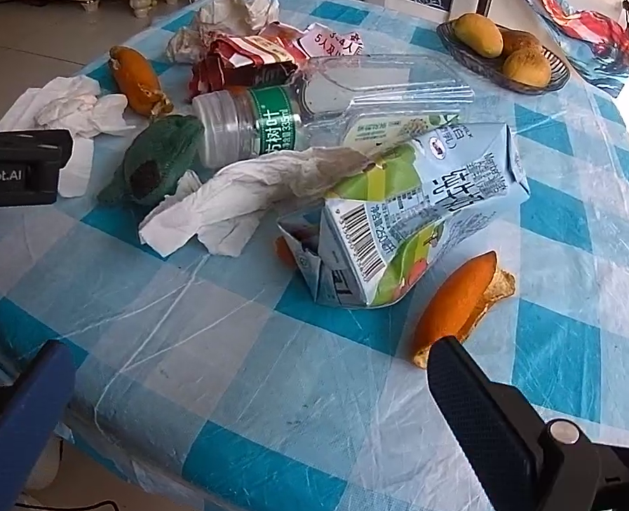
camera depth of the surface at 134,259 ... 19 cm
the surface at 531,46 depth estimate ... 38 cm
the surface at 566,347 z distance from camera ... 19 cm
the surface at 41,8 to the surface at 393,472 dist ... 220 cm
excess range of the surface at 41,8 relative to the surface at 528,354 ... 127 cm
